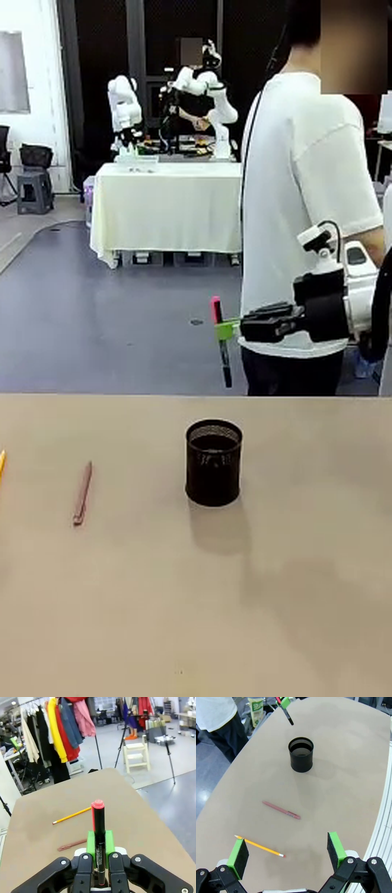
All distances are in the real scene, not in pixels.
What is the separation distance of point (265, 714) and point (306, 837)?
7.101 ft

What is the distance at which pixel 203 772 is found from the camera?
1751mm

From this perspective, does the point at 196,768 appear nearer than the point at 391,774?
No

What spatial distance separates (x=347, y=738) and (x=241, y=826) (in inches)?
22.05

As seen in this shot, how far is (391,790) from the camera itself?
2.062 feet

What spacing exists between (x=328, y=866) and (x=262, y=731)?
62.2 centimetres

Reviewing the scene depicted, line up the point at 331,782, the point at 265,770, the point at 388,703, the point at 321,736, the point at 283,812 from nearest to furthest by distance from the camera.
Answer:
the point at 283,812 < the point at 331,782 < the point at 265,770 < the point at 321,736 < the point at 388,703

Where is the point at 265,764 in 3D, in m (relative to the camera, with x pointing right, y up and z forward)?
(-0.112, 0.122, 0.568)

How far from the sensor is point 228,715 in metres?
0.838

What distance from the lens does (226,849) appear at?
45.0 cm

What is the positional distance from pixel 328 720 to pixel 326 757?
0.755ft

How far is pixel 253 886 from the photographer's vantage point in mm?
400

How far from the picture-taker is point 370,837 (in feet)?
1.423

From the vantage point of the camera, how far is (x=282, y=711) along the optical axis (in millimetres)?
692

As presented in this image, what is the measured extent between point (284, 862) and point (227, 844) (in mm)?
204

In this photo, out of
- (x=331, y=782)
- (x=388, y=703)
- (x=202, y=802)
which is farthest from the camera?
(x=388, y=703)

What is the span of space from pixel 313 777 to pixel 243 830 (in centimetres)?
30.4

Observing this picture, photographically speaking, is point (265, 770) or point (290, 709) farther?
point (290, 709)

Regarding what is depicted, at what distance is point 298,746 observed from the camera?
0.509 meters

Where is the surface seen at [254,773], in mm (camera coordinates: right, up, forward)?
(-153, 85, 555)

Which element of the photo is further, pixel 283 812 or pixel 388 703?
pixel 388 703

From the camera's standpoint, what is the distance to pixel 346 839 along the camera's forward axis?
441 millimetres

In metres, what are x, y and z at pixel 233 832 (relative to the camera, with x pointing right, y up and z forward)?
(-0.209, -0.131, 0.472)
